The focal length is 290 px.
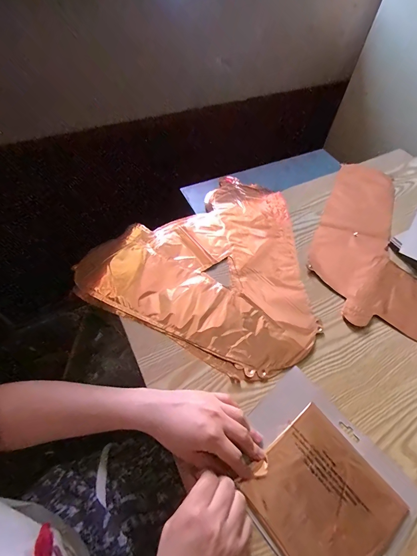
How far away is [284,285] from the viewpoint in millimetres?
478

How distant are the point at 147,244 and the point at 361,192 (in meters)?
0.48

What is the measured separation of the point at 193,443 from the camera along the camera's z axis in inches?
11.94

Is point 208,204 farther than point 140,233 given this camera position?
Yes

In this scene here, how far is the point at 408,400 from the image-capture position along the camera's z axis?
1.267ft

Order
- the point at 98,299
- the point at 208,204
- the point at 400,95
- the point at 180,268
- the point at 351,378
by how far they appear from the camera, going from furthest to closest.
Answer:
the point at 400,95 > the point at 208,204 > the point at 180,268 > the point at 98,299 > the point at 351,378

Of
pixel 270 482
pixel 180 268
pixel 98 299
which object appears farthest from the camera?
pixel 180 268

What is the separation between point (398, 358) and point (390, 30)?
0.88 metres

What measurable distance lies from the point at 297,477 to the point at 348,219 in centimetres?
46.5

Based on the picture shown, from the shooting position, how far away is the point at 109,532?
39.4 cm

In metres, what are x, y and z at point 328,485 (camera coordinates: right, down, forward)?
(0.135, 0.234, 0.322)

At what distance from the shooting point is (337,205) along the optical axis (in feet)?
1.97

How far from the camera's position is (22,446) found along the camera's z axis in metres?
0.33

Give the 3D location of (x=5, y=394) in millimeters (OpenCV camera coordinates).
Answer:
(-244, 140, 343)

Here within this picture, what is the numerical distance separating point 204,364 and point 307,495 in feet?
0.61

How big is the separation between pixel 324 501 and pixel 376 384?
6.51 inches

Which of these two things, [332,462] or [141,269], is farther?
[141,269]

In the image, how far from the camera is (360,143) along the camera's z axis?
950 mm

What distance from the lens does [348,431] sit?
0.36 meters

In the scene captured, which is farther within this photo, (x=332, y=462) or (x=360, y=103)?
(x=360, y=103)

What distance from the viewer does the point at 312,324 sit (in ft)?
1.44

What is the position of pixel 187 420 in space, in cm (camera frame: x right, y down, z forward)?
(-2.3, 15.7, 31.3)

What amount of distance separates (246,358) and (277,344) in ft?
0.17
